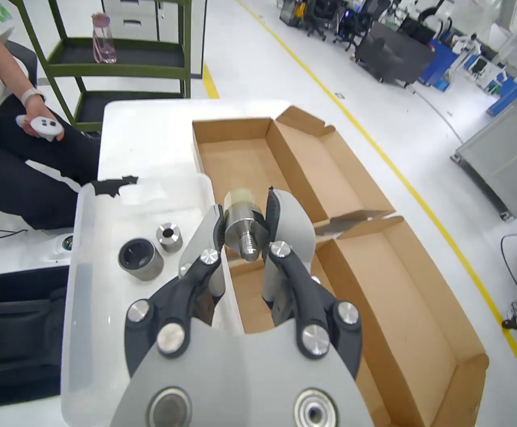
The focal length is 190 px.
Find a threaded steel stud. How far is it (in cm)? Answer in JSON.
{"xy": [241, 228], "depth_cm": 10.8}
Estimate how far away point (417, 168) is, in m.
1.73
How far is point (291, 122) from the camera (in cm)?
53.6
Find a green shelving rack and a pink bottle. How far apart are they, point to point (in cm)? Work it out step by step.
Green shelving rack: pixel (117, 69), depth ~ 86.9 cm
Pink bottle: pixel (103, 39), depth ~ 86.2 cm
Difference in the image plane ~ 18.6 cm
Depth difference = 86.9 - 86.2 = 0.7 cm
Straight-line distance = sqrt(difference in the image plane**2 + depth difference**2) = sqrt(18.6**2 + 0.7**2) = 18.6 cm
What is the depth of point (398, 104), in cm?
243.8
